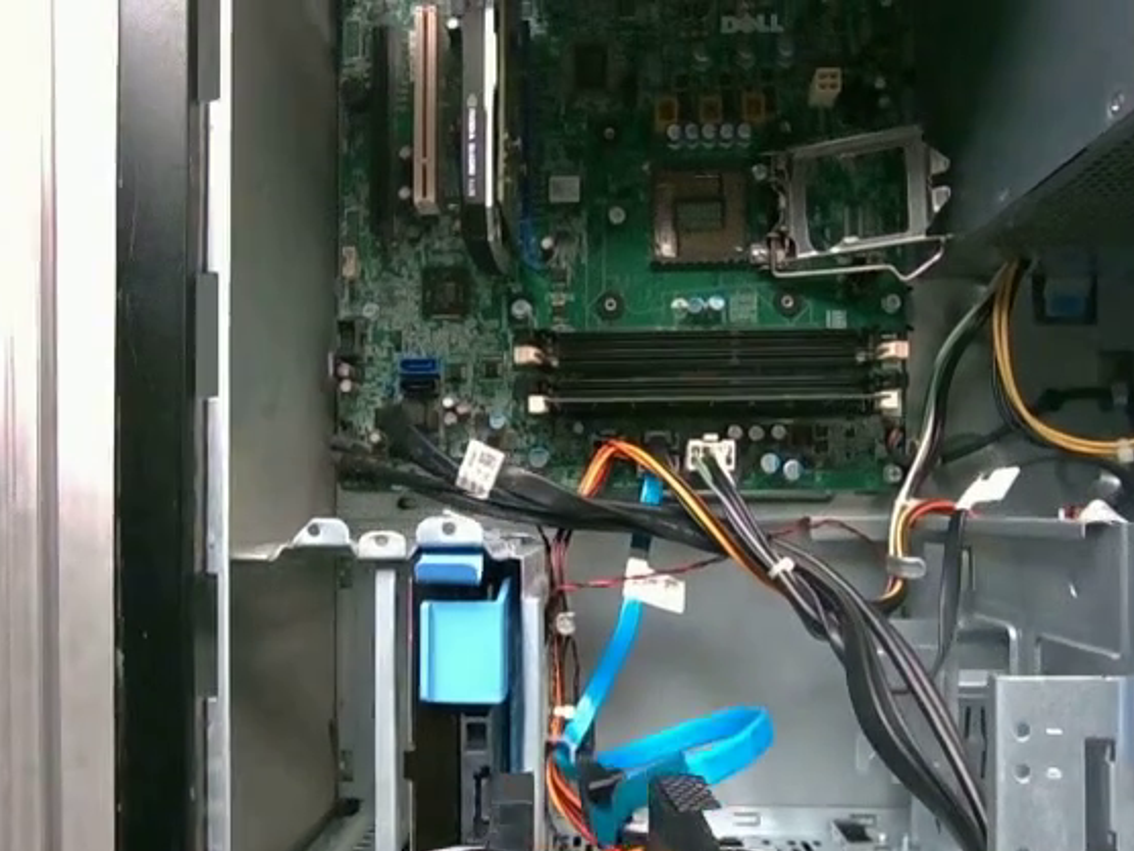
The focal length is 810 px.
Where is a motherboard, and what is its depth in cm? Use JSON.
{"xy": [637, 219], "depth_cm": 34.9}
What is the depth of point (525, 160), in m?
0.336
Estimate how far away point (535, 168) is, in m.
0.354
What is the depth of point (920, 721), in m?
0.253
